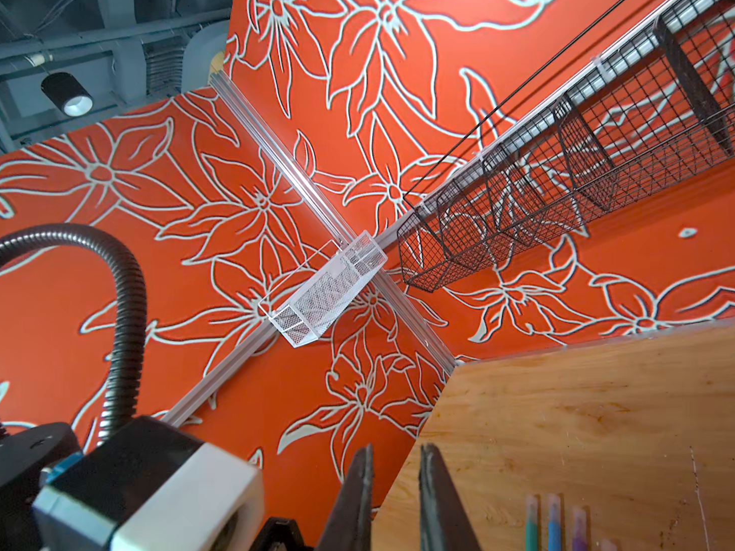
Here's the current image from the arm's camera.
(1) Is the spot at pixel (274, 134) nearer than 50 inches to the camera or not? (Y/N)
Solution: Y
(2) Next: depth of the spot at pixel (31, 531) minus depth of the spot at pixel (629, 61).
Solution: about -8.6 inches
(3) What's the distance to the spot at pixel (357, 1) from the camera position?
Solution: about 21.8 inches
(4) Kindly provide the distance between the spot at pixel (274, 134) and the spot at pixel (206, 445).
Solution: about 34.9 inches
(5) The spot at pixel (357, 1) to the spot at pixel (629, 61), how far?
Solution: about 16.4 inches
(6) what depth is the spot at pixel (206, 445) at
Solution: about 4.3 inches
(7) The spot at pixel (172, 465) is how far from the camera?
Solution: about 4.0 inches
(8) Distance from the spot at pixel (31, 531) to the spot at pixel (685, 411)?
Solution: about 23.8 inches
